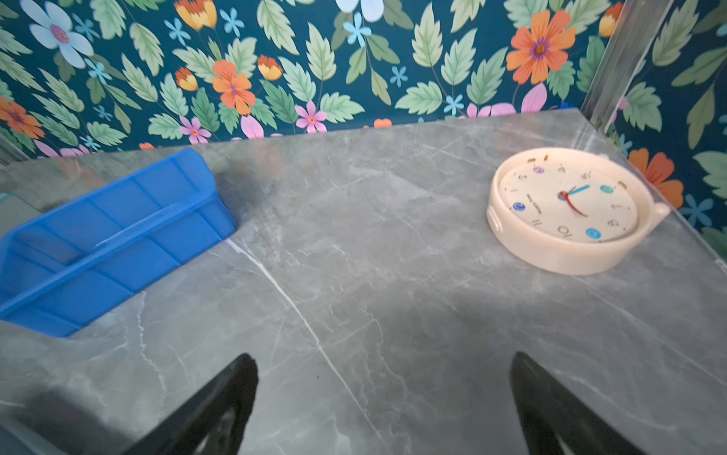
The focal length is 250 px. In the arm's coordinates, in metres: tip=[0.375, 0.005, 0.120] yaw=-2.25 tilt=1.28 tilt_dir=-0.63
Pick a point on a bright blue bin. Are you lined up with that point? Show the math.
Bright blue bin: at (137, 239)
Where the gripper would land if lowered straight down: (398, 425)
Offset right in the image ≈ -0.237 m
Offset up in the image ≈ 0.131 m
Image right, in the arm's axes = (cos(yaw), sin(yaw)) = (cos(-2.25), sin(-2.25)) = (-0.628, -0.778)
Image up, in the arm's axes = (-sin(yaw), cos(yaw)) = (0.778, -0.628)
Move = offset right × image right + offset up × image up = -0.237 × (-0.628, -0.778) + 0.131 × (0.778, -0.628) = (0.251, 0.102) m
New position = tip + move = (0.375, 0.005) + (0.251, 0.102) = (0.626, 0.107) m
Length of the move = √(0.251² + 0.102²) = 0.271 m
Lined up (within 0.02 m)? 0.271 ≥ 0.02, so no
